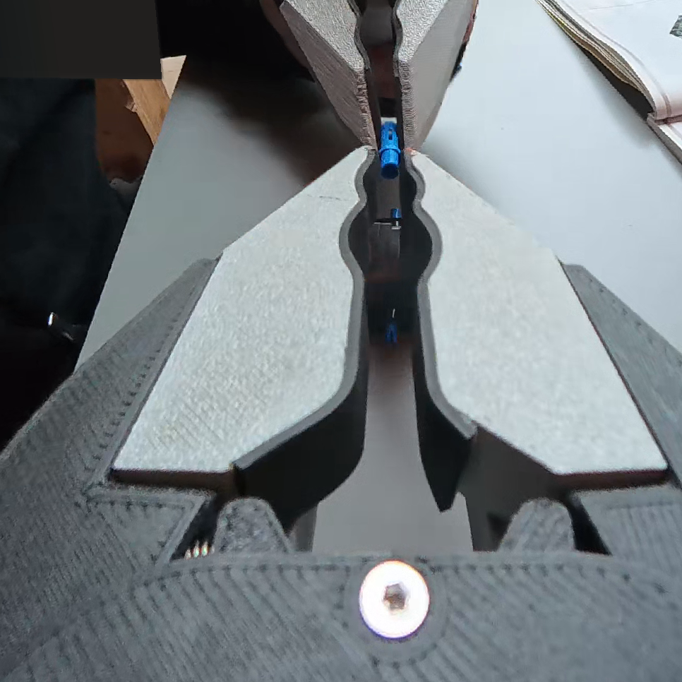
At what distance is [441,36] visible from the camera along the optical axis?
14.9 cm

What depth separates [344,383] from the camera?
7.8cm

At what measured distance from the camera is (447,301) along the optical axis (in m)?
0.088

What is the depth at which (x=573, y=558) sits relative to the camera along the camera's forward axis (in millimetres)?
57

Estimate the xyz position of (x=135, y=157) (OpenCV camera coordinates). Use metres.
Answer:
(-0.426, -0.392, 1.174)

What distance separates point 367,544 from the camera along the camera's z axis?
19.4 centimetres

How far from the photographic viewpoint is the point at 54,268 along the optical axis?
0.977 feet

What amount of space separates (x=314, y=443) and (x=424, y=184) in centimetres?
6.3

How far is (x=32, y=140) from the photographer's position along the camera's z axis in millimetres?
284

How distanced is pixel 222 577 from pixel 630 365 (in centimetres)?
5.6

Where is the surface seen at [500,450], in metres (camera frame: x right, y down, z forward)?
(0.019, 0.012, 0.070)

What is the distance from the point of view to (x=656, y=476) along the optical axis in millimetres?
67

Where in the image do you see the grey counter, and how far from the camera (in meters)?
(558, 191), 0.255 meters
